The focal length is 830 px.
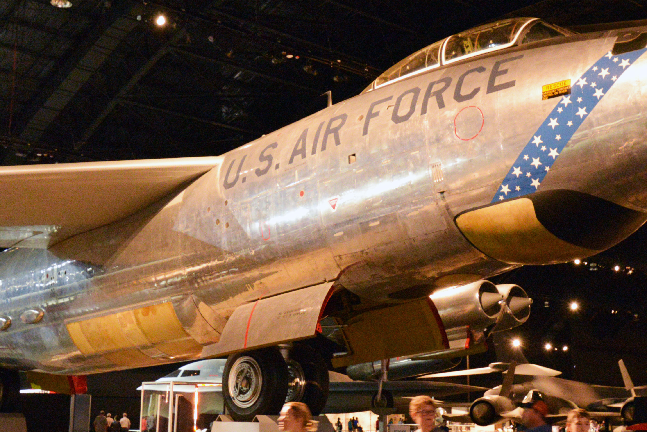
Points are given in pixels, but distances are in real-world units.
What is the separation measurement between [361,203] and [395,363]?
13.8 meters

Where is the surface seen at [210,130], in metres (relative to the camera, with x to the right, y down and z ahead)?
(-4.04, -3.07, 29.98)

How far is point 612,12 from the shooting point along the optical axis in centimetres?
2413

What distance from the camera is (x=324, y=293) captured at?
740 centimetres

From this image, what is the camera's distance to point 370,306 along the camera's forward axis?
26.6ft

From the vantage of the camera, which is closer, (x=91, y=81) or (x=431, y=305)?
(x=431, y=305)

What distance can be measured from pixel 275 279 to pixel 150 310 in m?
2.11

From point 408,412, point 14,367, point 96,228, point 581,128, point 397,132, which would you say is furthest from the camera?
point 408,412

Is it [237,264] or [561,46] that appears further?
[237,264]

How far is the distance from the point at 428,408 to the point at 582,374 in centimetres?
4589

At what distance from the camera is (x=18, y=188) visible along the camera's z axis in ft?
30.1

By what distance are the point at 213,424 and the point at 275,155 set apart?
4522mm

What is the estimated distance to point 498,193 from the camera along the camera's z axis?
6.39 meters

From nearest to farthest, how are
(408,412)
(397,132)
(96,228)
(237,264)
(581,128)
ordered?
(581,128), (397,132), (237,264), (96,228), (408,412)

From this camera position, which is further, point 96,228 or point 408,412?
point 408,412

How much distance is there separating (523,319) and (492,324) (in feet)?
4.74

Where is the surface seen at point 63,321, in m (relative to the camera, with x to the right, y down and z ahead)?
(-3.36, 1.37, 10.75)

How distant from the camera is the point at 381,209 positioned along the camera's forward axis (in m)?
7.03

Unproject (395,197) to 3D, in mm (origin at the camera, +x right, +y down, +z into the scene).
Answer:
(603, -153, 6943)

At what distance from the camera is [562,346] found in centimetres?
4875

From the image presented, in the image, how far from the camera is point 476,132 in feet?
21.3

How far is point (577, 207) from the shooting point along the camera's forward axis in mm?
6087

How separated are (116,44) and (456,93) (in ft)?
61.4
